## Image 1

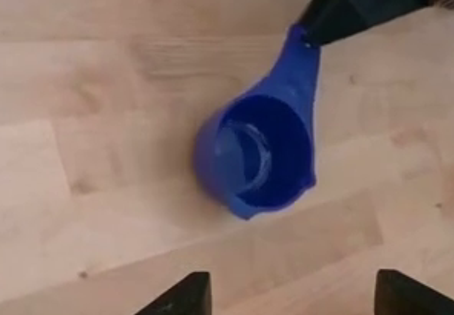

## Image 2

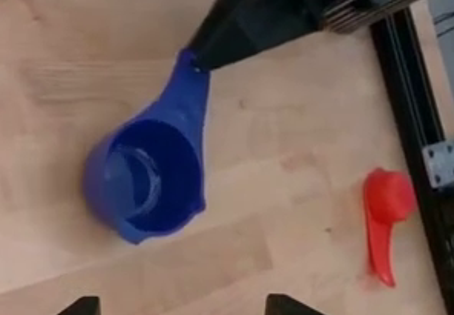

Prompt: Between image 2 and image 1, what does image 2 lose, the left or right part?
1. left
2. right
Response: 1

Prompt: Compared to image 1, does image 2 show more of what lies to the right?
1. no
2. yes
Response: 2

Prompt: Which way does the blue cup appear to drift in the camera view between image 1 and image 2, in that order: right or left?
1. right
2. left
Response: 2

